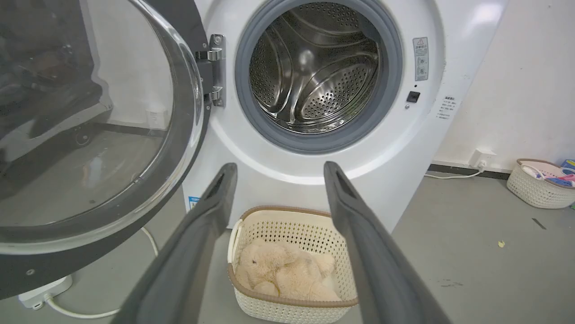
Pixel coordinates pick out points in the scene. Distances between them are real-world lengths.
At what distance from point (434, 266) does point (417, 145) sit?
446 mm

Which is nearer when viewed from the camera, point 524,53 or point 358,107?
point 358,107

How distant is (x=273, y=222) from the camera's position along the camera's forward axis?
604 mm

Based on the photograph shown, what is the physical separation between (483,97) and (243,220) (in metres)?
1.165

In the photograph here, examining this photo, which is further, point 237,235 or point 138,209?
point 237,235

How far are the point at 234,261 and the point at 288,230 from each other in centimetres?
19.1

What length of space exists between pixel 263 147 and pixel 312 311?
1.173 ft

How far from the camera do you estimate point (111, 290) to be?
19.76 inches

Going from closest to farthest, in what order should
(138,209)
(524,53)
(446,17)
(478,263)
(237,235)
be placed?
(138,209), (446,17), (237,235), (478,263), (524,53)

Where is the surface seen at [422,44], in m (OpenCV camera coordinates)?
(0.257, -0.213, 0.404)

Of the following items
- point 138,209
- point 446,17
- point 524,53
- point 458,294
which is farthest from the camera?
point 524,53

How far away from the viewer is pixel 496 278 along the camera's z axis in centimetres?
64.9

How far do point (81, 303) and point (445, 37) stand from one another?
941 millimetres

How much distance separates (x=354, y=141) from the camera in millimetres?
517

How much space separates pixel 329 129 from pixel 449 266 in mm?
599

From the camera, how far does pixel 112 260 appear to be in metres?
0.564

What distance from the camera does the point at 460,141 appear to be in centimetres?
107.2

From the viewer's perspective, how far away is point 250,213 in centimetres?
56.4

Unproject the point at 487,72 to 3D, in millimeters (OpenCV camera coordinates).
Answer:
(866, -367, 902)

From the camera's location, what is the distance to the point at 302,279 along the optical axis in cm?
47.9

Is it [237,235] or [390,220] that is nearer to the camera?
[237,235]

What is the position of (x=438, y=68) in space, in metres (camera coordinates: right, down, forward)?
(0.296, -0.174, 0.416)

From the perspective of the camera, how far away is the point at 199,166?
540mm
